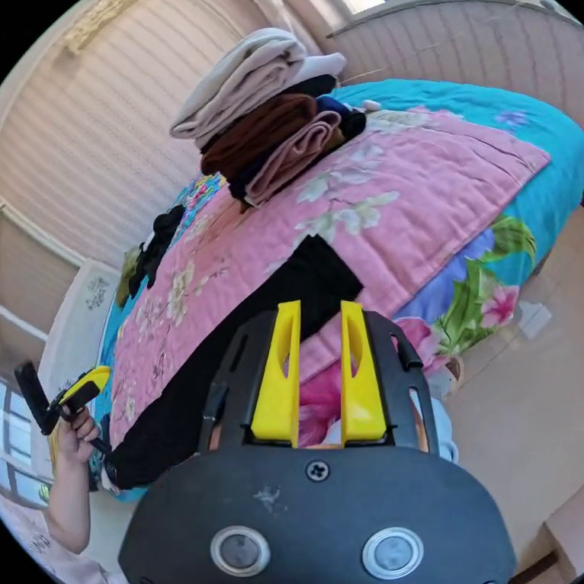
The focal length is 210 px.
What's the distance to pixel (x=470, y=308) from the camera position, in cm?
~19.9 centimeters.
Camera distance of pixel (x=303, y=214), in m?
~0.386 meters.
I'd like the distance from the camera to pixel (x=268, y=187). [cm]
~49.0 centimeters.
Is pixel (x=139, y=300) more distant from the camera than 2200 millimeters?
Nope.
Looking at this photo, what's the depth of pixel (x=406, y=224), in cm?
~23.7 centimeters.
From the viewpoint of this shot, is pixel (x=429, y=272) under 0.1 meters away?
Nope.
